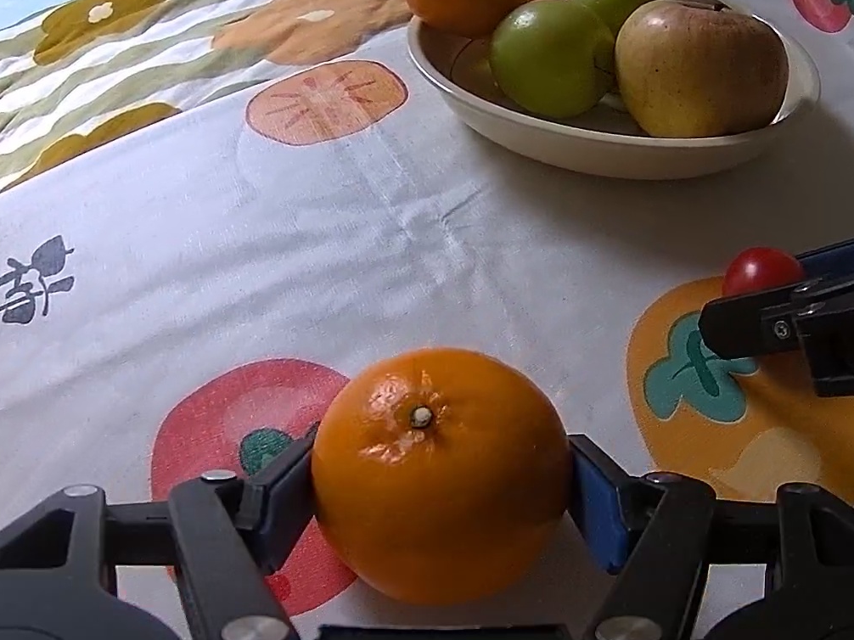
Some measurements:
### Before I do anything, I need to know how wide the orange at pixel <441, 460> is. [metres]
Around 0.054 m, I'd say.

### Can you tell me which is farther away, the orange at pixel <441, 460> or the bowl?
The bowl is more distant.

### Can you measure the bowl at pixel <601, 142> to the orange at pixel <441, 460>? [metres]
About 0.144 m, straight-line.

